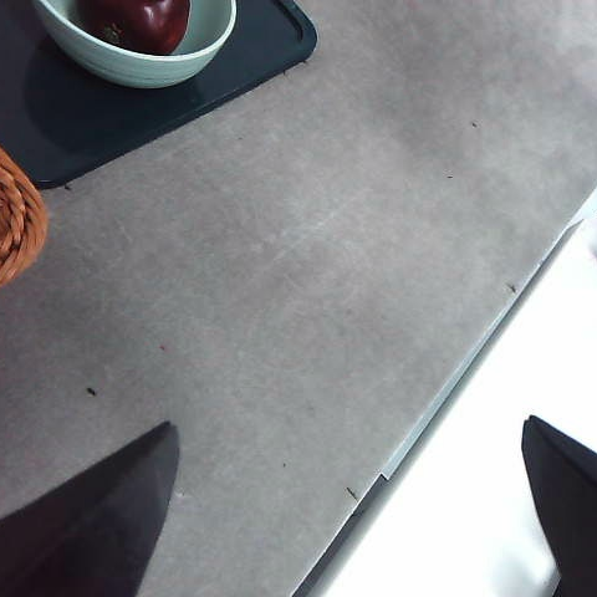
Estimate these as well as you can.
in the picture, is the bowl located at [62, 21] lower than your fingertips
No.
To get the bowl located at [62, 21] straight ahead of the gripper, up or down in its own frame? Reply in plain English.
It's up in the gripper's frame.
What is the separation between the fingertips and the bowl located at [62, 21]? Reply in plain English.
approx 29.6 centimeters
